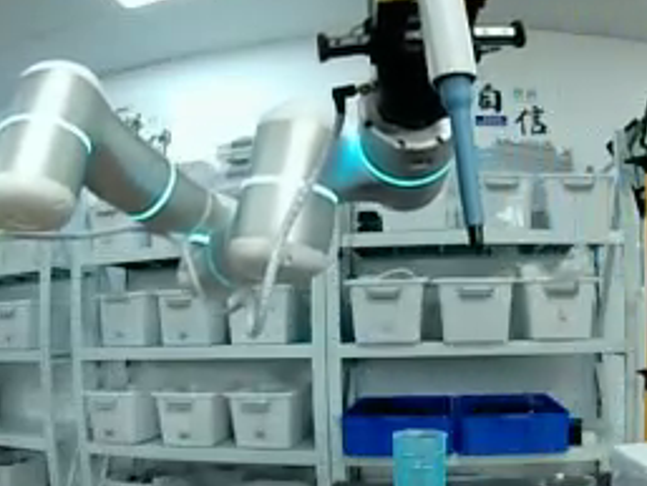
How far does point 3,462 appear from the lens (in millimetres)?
2391

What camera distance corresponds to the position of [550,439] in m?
1.681

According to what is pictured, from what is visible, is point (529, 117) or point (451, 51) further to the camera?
point (529, 117)

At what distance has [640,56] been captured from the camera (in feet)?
8.100

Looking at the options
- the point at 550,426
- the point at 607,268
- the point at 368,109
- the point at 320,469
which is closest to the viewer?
the point at 368,109

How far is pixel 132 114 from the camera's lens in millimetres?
2999

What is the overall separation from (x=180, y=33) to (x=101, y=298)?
149.6cm

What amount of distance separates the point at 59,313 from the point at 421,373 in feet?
6.234

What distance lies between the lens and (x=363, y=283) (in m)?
1.912

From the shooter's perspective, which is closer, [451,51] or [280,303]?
[451,51]

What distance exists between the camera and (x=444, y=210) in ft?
6.544

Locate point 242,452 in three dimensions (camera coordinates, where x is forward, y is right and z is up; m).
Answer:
(1.982, -0.342, -0.808)

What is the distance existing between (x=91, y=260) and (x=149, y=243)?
1.067 feet

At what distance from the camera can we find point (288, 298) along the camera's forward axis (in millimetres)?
2094

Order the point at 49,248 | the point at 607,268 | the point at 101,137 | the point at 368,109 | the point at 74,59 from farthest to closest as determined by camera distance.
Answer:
the point at 74,59, the point at 49,248, the point at 607,268, the point at 101,137, the point at 368,109

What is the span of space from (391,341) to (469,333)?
0.287 metres

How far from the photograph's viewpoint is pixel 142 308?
222.9 centimetres

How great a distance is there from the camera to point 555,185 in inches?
75.89

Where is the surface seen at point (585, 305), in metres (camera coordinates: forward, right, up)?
(1.761, 0.949, -0.207)

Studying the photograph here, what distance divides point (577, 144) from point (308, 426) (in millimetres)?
1886

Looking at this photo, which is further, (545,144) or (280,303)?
(545,144)

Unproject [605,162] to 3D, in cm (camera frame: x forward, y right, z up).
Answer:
(239.7, 138.3, 46.1)

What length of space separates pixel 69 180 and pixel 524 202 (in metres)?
1.769
